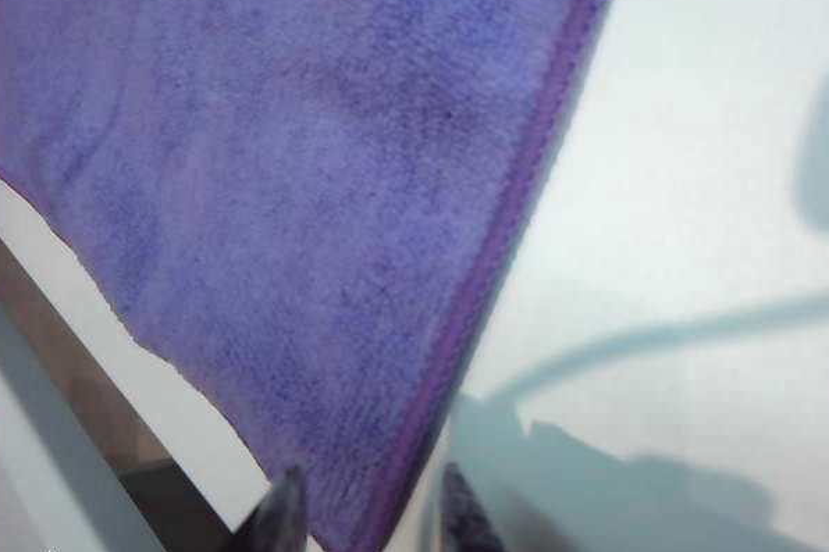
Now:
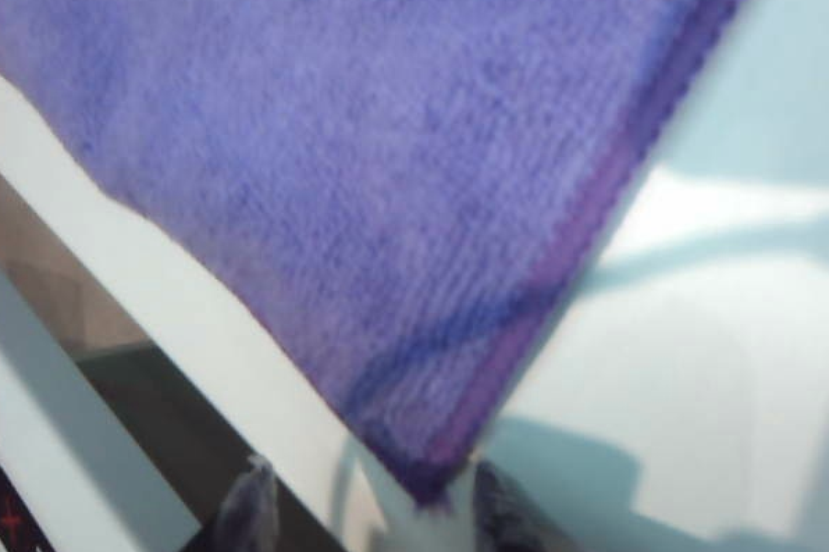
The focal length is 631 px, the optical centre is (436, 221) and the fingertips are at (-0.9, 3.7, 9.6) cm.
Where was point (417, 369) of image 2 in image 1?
[339, 477]
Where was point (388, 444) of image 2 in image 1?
[327, 535]
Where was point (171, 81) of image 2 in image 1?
[187, 261]
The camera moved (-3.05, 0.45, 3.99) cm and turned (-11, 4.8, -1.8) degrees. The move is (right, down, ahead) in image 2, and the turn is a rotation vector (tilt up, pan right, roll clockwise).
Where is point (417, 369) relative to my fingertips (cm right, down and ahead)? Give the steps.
Same point in image 1: (339, 477)
Lens distortion: small
With the camera's turn undone = (339, 477) rotated by (11, -4.8, 1.8) degrees = (285, 344)
Parallax in x = 285 - 417 = -132 px
Pixels from centre = 285 - 436 = -151 px
Depth = (focal length × move right - pixels from centre × move ahead) / parallax = (631 × (-3.05) - (-151) × 3.99) / (-132) = (-1924.55 - (-602.49)) / (-132) = -1322.06 / (-132) = 10.0 cm
Right of the camera = (x - centre x) × depth / focal length = (417 - 436) × 10.0 / 631 = -0.3 cm
Down from the camera = (y - centre y) × depth / focal length = (369 - 221) × 10.0 / 631 = 2.3 cm
From the fingertips = (right, down, depth) - fingertips = (-0.3, 2.3, 10.0) - (-0.9, 3.7, 9.6) = (0.6, -1.4, 0.4) cm
Is that point where the fingertips would close? maybe
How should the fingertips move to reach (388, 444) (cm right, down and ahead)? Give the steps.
Same point in image 1: (327, 535)
Lens distortion: small
With the camera's turn undone = (327, 535) rotated by (11, -4.8, 1.8) degrees = (274, 395)
Parallax in x = 274 - 388 = -114 px
Pixels from centre = 274 - 436 = -162 px
Depth = (focal length × move right - pixels from centre × move ahead) / parallax = (631 × (-3.05) - (-162) × 3.99) / (-114) = (-1924.55 - (-646.38)) / (-114) = -1278.17 / (-114) = 11.2 cm
Right of the camera = (x - centre x) × depth / focal length = (388 - 436) × 11.2 / 631 = -0.9 cm
Down from the camera = (y - centre y) × depth / focal length = (444 - 221) × 11.2 / 631 = 4.0 cm
From the fingertips = (right, down, depth) - fingertips = (-0.9, 4.0, 11.2) - (-0.9, 3.7, 9.6) = (0.0, 0.3, 1.6) cm
Is that point where the fingertips would close? maybe
